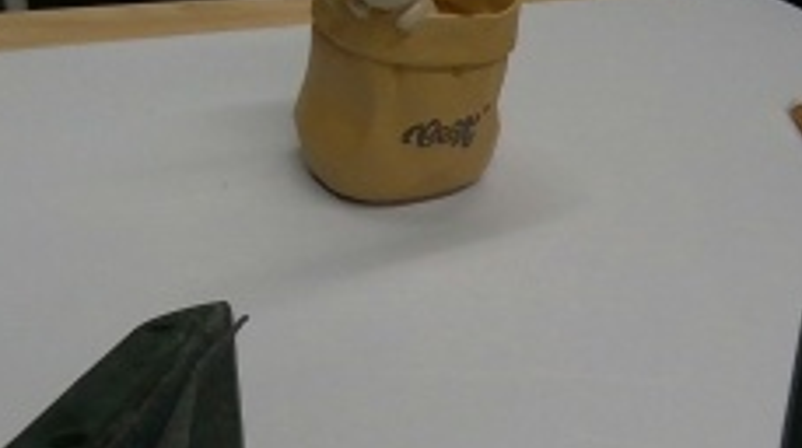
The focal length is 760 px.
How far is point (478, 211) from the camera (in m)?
0.32
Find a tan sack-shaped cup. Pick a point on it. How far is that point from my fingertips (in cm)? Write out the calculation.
Where the fingertips would meet: pixel (503, 365), depth ≈ 11.4 cm
Tan sack-shaped cup: pixel (404, 78), depth ≈ 27.4 cm
Ahead = object depth − fingertip depth = 27.4 − 11.4 = 16.0 cm
Right of the fingertips ≈ -2.2 cm
Down from the fingertips ≈ -9.3 cm
Total distance = √(ahead² + right² + down²) = √(16.0² + (-2.2)² + (-9.3)²) = 18.6 cm
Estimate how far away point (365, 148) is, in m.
0.29
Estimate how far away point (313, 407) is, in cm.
22.3
